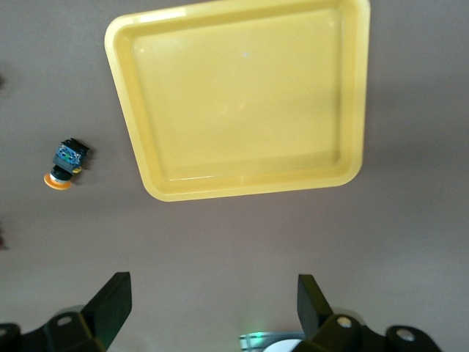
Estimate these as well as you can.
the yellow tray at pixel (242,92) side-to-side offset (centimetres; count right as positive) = 2.2
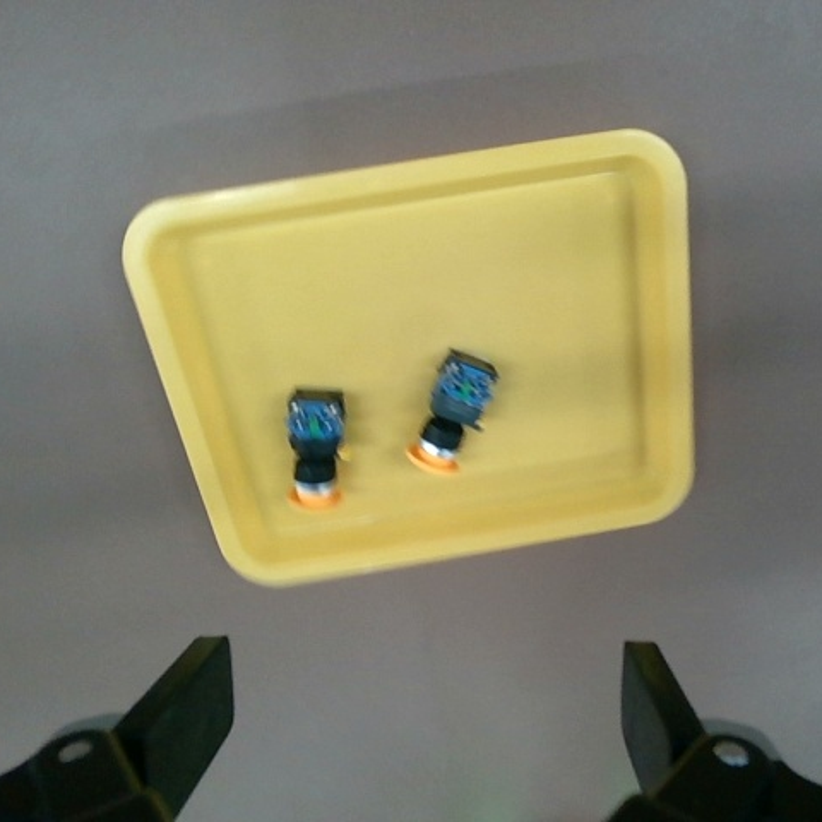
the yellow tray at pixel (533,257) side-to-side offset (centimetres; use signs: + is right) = 4.9
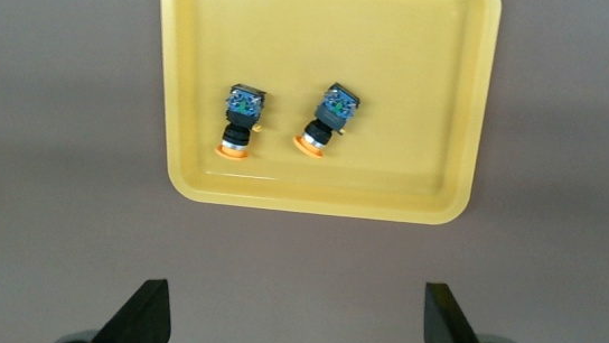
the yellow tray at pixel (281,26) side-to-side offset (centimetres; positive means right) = -3.8
